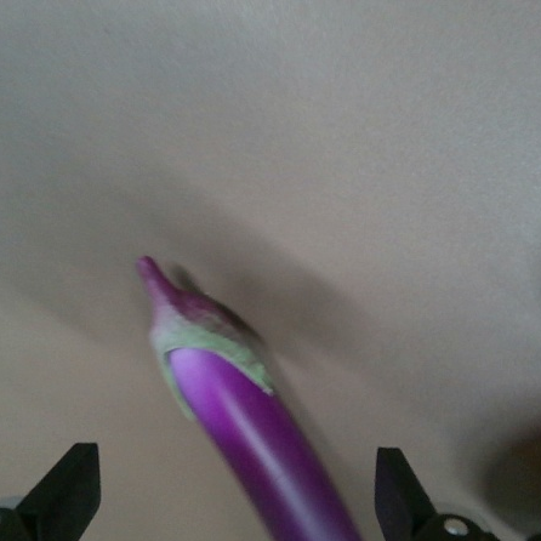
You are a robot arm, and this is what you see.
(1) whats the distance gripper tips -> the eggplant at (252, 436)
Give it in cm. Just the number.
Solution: 4.0
